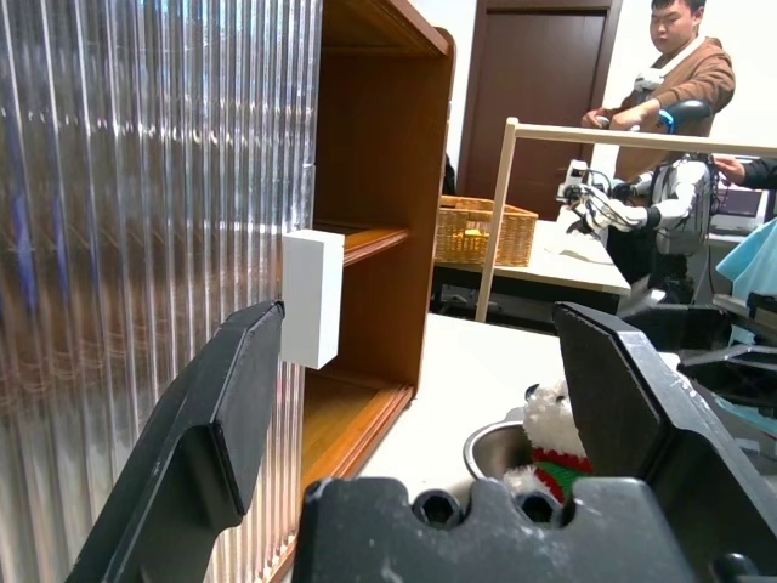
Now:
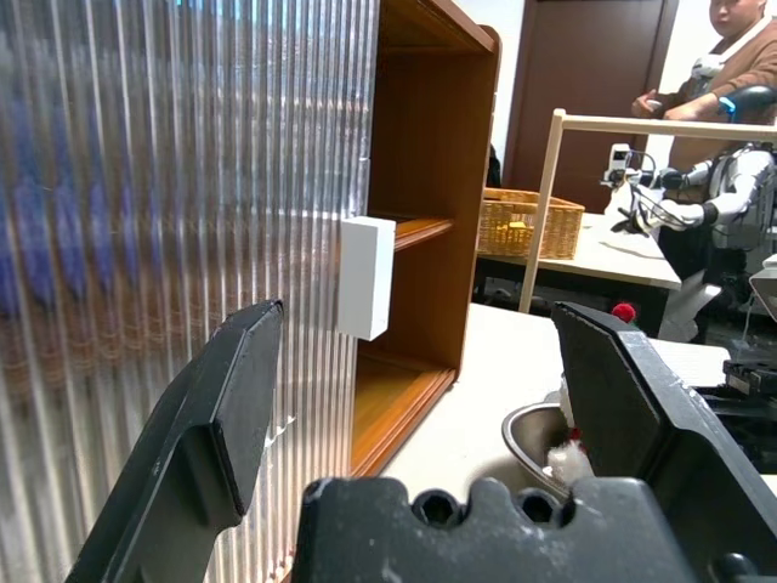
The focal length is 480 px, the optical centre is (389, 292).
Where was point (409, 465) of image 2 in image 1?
hidden
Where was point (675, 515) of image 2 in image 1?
on the gripper
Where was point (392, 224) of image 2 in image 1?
[341, 237]
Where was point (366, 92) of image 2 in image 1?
[308, 93]
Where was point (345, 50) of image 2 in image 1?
[283, 41]
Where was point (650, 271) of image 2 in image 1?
[601, 277]
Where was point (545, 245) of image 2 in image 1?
[500, 253]
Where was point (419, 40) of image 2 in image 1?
[370, 41]
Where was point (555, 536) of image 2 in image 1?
on the gripper
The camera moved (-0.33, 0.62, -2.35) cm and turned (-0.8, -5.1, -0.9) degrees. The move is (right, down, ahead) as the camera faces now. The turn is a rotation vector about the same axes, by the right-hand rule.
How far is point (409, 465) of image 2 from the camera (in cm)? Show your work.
Same point in image 1: hidden, so can't triangulate
Depth ≈ 35.2 cm
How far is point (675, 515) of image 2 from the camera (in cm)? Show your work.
Same point in image 1: it moves with the camera, so can't triangulate
Depth ≈ 7.1 cm
